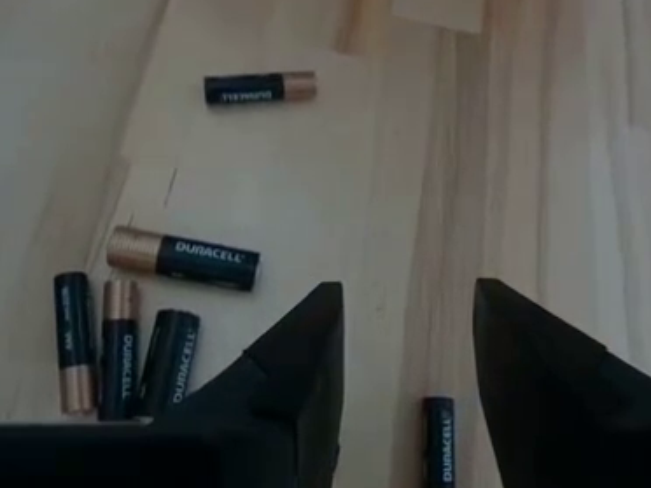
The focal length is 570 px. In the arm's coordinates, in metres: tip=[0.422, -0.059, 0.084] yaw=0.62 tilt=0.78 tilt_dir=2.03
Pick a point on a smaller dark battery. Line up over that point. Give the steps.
Smaller dark battery: at (170, 354)
Going straight down, the gripper lands at: (329, 365)
Offset right in the image ≈ -0.051 m
Offset up in the image ≈ 0.001 m
Image right, in the arm's axes = (cos(yaw), sin(yaw)) = (cos(0.62), sin(0.62)) = (0.814, 0.581)
Image up, in the arm's axes = (-sin(yaw), cos(yaw)) = (-0.581, 0.814)
Move = offset right · image right + offset up · image up = -0.051 · (0.814, 0.581) + 0.001 · (-0.581, 0.814) = (-0.042, -0.029) m
New position = tip + move = (0.422, -0.059) + (-0.042, -0.029) = (0.380, -0.088) m
Distance to move = √((-0.042)² + (-0.029)²) = 0.051 m
Lined up before the move (within 0.02 m)? 0.051 ≥ 0.02, so no
